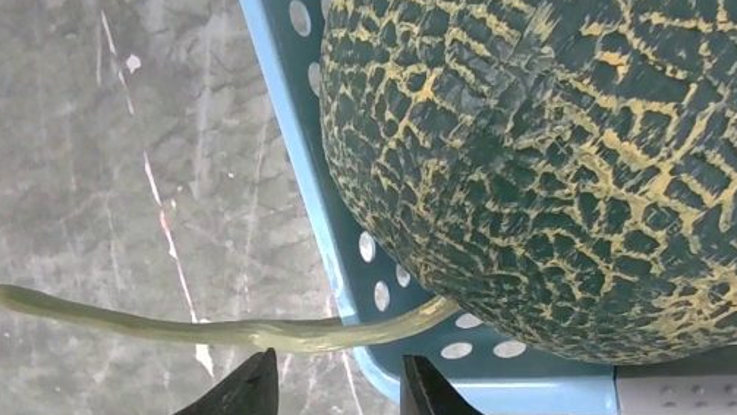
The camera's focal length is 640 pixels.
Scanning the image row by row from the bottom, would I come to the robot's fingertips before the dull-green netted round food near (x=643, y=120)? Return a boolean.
True.
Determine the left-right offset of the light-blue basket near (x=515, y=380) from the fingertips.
Right by 4.3 cm.
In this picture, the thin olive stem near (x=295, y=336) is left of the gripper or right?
Left.
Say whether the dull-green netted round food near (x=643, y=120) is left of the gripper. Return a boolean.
False
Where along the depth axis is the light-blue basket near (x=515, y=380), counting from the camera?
Approx. 15.7 cm.
